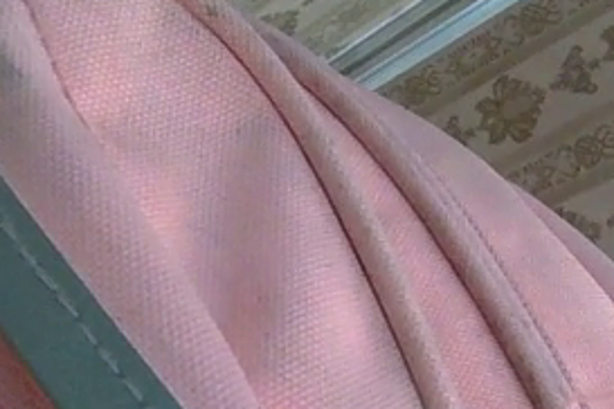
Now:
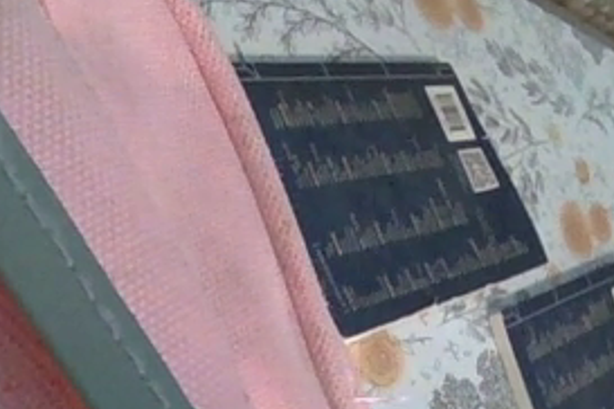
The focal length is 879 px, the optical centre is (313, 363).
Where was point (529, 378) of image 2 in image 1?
hidden
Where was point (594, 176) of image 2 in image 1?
hidden
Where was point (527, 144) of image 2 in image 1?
hidden
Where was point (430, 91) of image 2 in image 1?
hidden
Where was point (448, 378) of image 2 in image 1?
hidden
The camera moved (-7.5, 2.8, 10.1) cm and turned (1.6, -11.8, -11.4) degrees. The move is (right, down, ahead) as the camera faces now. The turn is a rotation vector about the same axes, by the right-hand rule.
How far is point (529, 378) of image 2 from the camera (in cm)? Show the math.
In image 1: hidden, so can't triangulate
Depth: about 49.4 cm
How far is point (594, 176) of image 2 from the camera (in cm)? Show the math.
In image 1: hidden, so can't triangulate
Depth: about 63.1 cm
